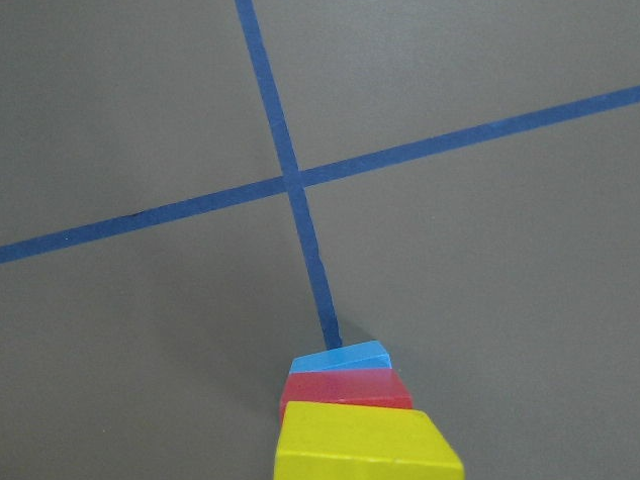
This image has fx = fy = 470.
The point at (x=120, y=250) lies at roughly twenty-seven centimetres from the camera.
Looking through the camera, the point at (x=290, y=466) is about thirteen centimetres away.
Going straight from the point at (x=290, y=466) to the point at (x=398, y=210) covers seventeen centimetres.
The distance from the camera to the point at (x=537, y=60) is twenty-eight centimetres.
